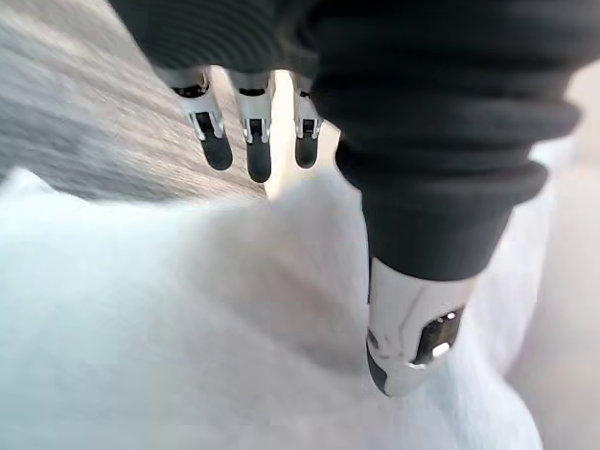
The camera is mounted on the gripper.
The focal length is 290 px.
Which has the lower depth value, point 570,340 or point 76,321?
=> Checking point 570,340 against point 76,321, the one with less depth is point 76,321.
Who's closer to the camera, point 490,123 or point 218,342?
=> Between point 490,123 and point 218,342, the one more in the foreground is point 490,123.
In three-dimensional space, how far apart are point 154,356 and point 570,340 (m)?
=> From point 154,356 to point 570,340 it is 0.210 meters.
i need the depth for point 154,356
[m]
=> Seen from the camera, point 154,356 lies at a depth of 0.116 meters.
What's the distance from my viewpoint to point 380,173 (m)?
=> In this image, the depth of point 380,173 is roughly 0.062 meters.
Point 155,416 is how far from point 490,123 (m)?
=> The estimated distance from point 155,416 to point 490,123 is 0.141 meters.
